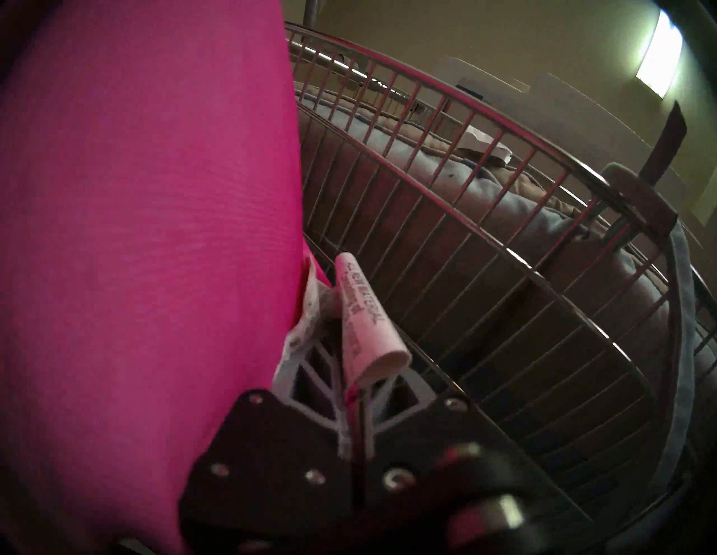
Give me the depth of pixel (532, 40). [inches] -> 54.0
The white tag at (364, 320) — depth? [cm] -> 9.0
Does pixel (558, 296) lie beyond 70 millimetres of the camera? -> yes
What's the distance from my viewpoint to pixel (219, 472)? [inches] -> 2.0
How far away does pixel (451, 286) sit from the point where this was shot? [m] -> 0.178
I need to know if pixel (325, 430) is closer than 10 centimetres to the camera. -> yes
